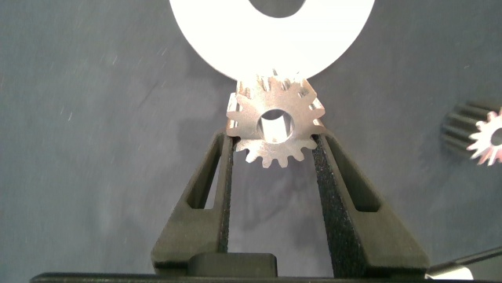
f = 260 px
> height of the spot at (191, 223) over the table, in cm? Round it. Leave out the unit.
14
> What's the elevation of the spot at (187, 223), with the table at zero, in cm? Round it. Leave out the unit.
14
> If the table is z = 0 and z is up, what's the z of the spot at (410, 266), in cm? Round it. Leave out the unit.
16
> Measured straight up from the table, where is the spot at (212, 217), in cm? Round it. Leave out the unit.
14
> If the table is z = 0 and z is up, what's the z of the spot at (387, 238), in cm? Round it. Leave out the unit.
15
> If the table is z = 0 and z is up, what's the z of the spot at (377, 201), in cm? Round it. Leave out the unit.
14
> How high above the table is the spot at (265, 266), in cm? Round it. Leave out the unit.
15
